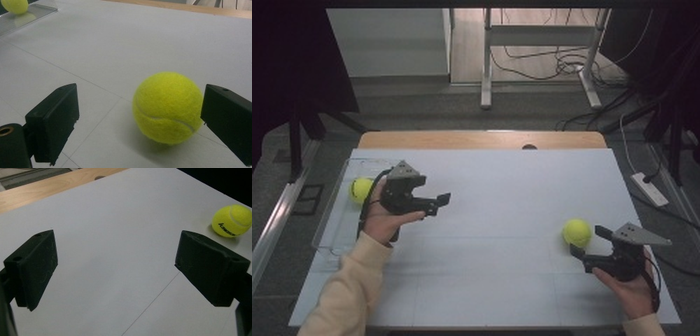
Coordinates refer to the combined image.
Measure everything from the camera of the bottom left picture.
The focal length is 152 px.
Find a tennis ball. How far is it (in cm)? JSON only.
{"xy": [231, 221], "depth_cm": 29.3}
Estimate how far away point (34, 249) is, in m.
0.07
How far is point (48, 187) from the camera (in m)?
0.39
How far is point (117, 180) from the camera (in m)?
0.42
